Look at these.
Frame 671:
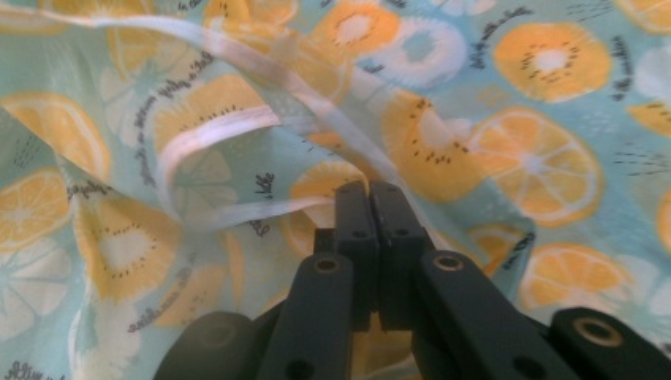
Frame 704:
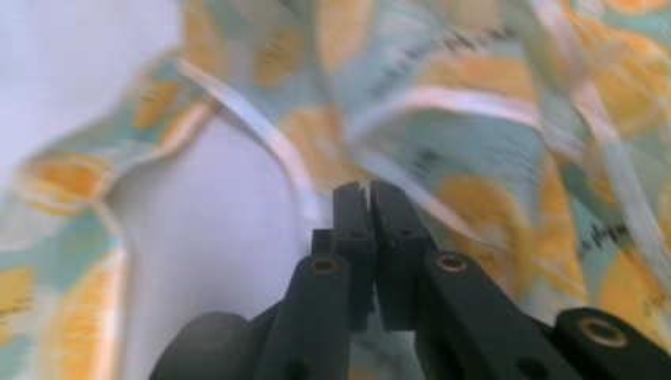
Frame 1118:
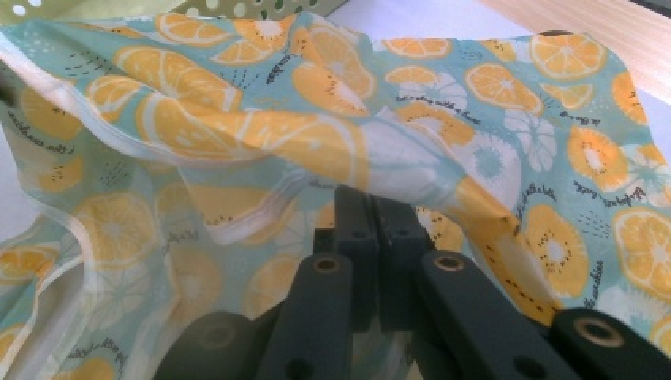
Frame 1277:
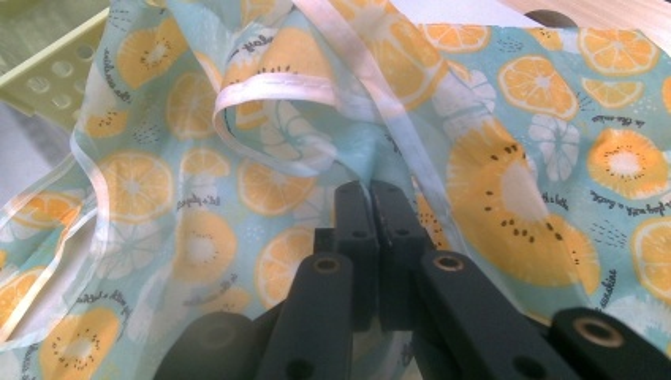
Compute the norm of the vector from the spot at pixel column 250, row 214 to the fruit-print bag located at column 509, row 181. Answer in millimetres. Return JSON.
{"estimate_mm": 145}
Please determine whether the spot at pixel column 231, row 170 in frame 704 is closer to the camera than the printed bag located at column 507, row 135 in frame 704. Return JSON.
{"estimate": false}
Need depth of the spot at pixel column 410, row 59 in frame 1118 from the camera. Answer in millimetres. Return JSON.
{"estimate_mm": 252}
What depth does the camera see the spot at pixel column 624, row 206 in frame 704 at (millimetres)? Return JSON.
{"estimate_mm": 92}
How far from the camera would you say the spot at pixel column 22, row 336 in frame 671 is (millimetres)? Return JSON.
{"estimate_mm": 108}
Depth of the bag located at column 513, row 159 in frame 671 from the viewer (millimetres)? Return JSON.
{"estimate_mm": 134}
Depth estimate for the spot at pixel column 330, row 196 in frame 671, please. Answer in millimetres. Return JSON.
{"estimate_mm": 111}
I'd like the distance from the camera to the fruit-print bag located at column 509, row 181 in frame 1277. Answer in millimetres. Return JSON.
{"estimate_mm": 125}
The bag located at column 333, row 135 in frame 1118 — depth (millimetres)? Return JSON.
{"estimate_mm": 88}
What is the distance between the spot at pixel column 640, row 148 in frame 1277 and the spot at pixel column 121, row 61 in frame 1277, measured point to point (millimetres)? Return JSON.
{"estimate_mm": 292}
